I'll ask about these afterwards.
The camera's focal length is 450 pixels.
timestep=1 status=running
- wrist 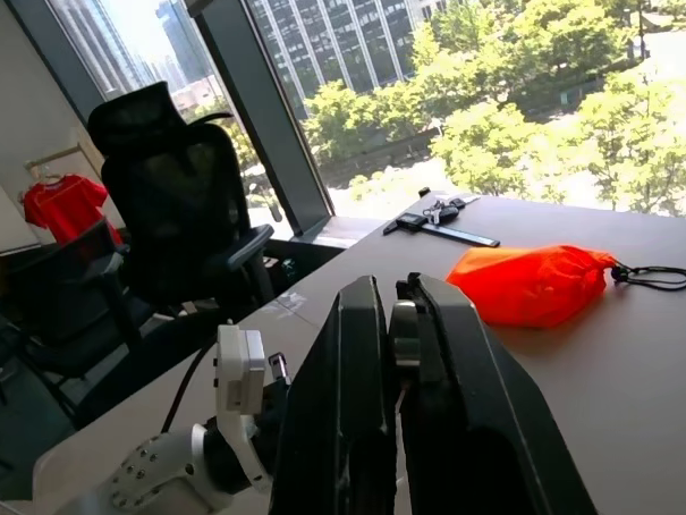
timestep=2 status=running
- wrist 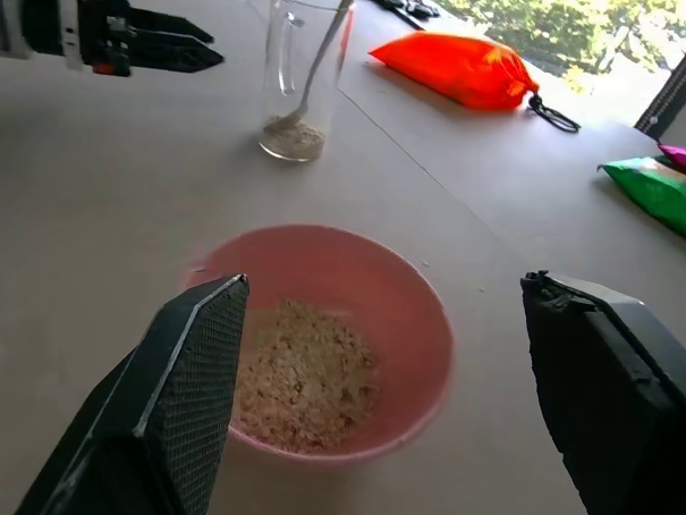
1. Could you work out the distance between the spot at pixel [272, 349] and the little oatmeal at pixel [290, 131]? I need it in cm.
Approximately 21.0 centimetres
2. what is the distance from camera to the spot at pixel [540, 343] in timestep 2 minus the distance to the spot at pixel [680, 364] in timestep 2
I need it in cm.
Approximately 2.8 centimetres
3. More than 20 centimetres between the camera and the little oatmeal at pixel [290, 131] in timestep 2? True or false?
True
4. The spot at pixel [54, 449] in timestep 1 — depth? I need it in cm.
Approximately 64.3 centimetres
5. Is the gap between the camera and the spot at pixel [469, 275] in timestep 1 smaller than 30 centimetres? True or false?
False
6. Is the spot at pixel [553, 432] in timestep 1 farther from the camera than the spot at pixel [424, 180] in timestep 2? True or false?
False
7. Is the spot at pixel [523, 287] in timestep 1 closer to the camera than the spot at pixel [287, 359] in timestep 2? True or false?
False
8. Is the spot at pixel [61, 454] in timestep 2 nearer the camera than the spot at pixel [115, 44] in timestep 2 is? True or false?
True
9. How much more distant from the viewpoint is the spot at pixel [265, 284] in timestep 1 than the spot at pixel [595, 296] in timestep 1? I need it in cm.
Approximately 70.7 centimetres
